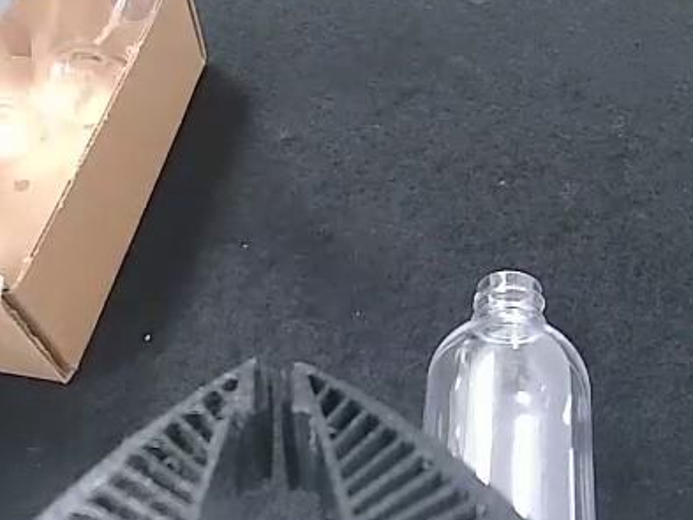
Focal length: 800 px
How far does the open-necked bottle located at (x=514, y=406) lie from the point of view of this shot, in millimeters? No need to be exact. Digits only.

190

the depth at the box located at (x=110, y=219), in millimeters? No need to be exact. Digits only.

266

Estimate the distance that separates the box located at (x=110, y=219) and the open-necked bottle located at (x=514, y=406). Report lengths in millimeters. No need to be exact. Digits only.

149

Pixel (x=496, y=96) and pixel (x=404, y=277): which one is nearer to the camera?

pixel (x=404, y=277)

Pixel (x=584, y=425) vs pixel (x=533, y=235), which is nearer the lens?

pixel (x=584, y=425)

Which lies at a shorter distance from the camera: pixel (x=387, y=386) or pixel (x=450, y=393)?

pixel (x=450, y=393)

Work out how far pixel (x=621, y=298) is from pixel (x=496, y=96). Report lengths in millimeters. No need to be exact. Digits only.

96

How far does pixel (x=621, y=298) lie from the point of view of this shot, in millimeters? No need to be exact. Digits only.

250

